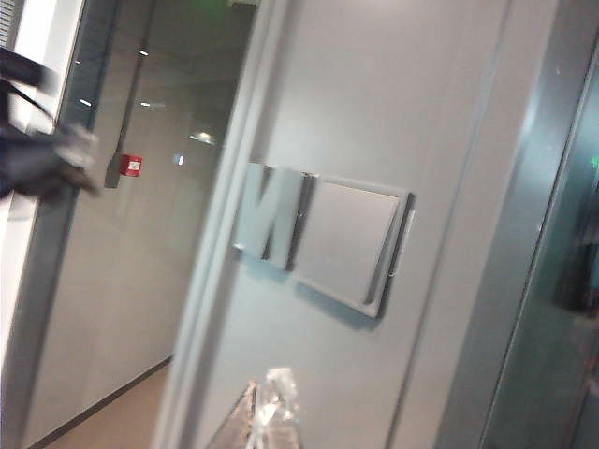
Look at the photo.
Question: How far ahead, along the approach direction, is the switch plate seen at <323, 238> from the gripper fingers?
A. 20 cm B. 12 cm
Answer: A. 20 cm

Question: How far left or right should I steer the arm to line up with the switch plate seen at <323, 238>? Round it.
Answer: 2 cm right.

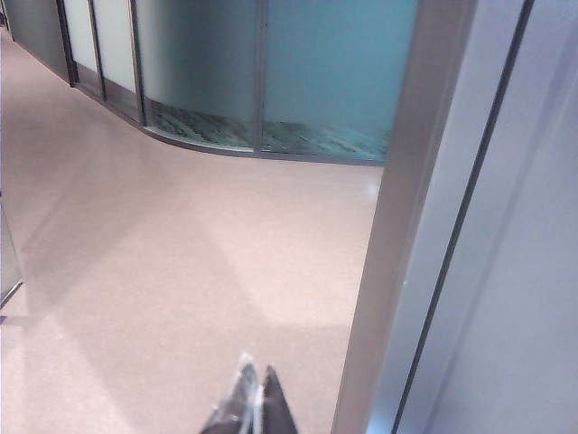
Question: How far ahead, along the approach direction, is the door frame post seen at <397, 272> from the gripper fingers?
A. 17 cm B. 33 cm
Answer: A. 17 cm

Question: How far left or right should I steer the arm to line up with the door frame post seen at <397, 272>?
A. 8 cm left B. 8 cm right
Answer: B. 8 cm right

